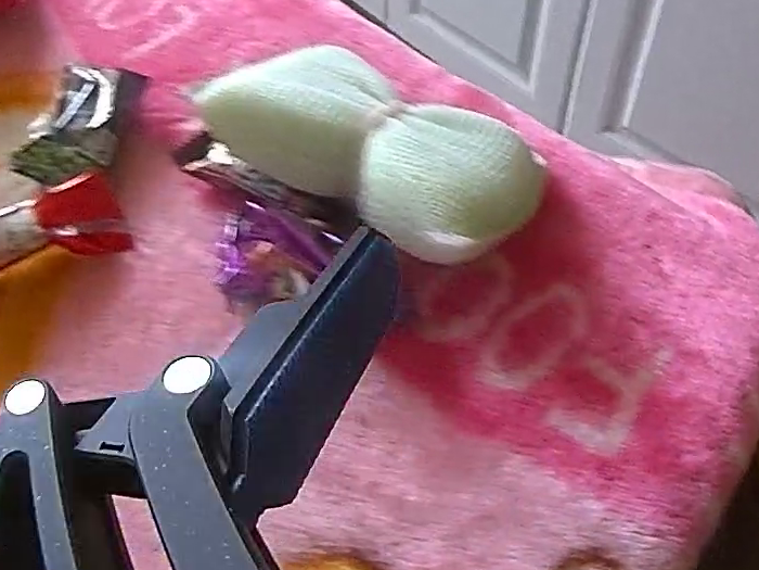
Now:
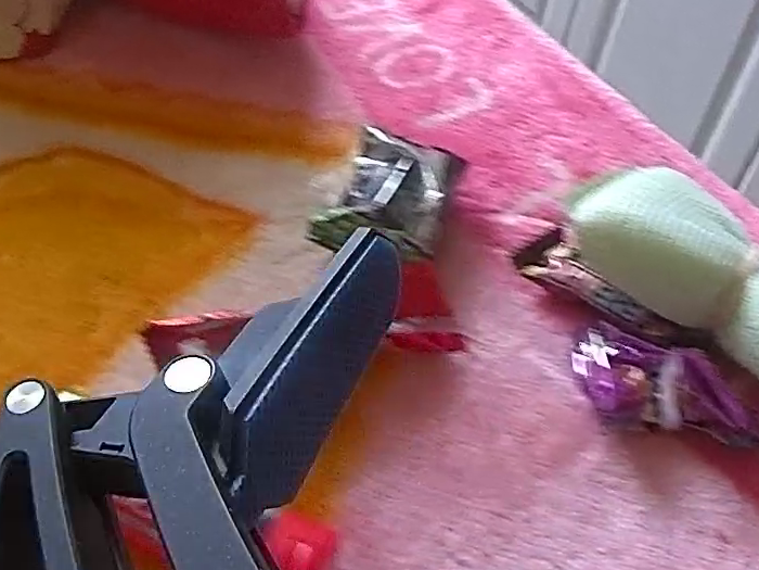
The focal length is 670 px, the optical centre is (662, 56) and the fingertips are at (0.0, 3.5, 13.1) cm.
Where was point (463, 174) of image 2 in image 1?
[149, 90]
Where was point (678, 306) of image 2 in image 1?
[306, 175]
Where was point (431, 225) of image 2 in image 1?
[104, 137]
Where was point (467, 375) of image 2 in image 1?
[134, 272]
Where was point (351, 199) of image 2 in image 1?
[45, 128]
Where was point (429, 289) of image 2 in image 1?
[100, 196]
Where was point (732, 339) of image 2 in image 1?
[360, 201]
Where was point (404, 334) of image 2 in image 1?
[69, 238]
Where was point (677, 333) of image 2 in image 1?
[319, 205]
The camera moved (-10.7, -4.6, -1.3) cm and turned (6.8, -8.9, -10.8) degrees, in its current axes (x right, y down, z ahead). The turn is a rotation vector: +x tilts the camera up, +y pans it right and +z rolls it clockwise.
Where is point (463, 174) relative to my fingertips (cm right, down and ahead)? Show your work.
Match in image 1: (149, 90)
Lens distortion: too large to triangulate
Depth by eye ≈ 27.6 cm
Right of the camera ≈ -8.5 cm
Down from the camera ≈ 5.1 cm
Offset = (right, down, depth) - fingertips = (-8.5, 5.1, 27.6) - (0.0, 3.5, 13.1) = (-8.5, 1.6, 14.5) cm
Between the fingers? no
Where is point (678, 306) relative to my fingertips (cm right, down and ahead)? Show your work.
Match in image 1: (306, 175)
Lens distortion: too large to triangulate
Depth by eye ≈ 23.4 cm
Right of the camera ≈ 0.6 cm
Down from the camera ≈ 9.2 cm
Offset = (right, down, depth) - fingertips = (0.6, 9.2, 23.4) - (0.0, 3.5, 13.1) = (0.6, 5.7, 10.3) cm
Between the fingers? no
